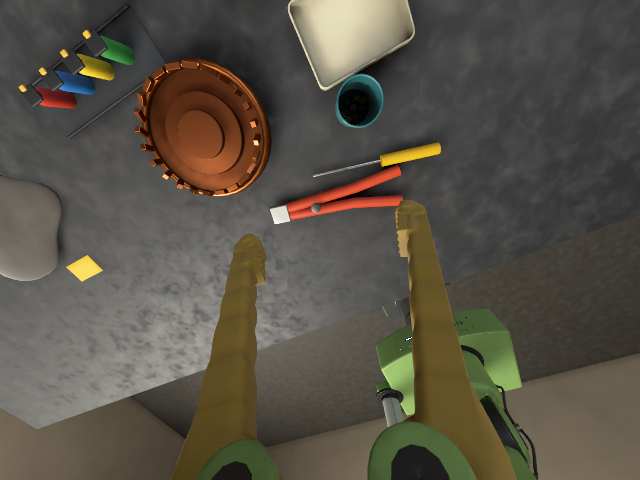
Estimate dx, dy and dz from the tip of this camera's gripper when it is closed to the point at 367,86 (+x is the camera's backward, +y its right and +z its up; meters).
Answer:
(-0.203, 0.070, 0.238)

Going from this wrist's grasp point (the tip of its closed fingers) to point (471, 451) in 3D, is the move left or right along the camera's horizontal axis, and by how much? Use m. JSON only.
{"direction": "right", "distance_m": 0.022}

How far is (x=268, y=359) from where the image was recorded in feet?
6.343

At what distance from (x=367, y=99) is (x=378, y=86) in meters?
0.100

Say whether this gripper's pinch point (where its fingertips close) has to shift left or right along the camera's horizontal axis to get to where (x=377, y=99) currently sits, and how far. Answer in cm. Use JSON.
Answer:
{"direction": "right", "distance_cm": 8.3}

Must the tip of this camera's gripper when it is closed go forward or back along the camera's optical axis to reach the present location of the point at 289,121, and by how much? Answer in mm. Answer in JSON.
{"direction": "forward", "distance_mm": 282}

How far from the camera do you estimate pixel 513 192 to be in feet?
1.647

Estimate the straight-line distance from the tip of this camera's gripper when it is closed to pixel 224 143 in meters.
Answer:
0.361

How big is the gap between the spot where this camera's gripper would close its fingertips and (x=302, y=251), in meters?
0.405

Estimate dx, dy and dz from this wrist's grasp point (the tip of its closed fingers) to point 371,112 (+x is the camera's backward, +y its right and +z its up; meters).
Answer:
(-0.230, 0.082, 0.212)

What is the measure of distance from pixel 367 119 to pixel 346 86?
0.204 feet

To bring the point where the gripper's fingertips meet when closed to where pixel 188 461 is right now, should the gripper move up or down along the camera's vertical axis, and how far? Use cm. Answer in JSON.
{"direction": "down", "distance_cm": 5.4}

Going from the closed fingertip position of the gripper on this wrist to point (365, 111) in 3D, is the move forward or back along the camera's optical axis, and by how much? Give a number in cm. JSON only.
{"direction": "forward", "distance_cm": 26.3}

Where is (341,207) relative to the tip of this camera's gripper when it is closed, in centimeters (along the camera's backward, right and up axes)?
(-32.9, 4.0, 6.4)

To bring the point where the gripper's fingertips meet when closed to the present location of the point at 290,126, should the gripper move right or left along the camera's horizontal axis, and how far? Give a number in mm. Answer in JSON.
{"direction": "left", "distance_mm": 63}

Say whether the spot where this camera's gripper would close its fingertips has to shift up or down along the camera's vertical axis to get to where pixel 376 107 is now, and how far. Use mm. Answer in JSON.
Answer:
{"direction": "up", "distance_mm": 203}

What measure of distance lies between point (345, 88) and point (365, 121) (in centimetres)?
6.0

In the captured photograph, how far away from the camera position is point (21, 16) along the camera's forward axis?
15.65 inches

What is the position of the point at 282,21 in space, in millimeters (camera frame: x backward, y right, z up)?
(-392, -62, 362)

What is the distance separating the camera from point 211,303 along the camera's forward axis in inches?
25.56
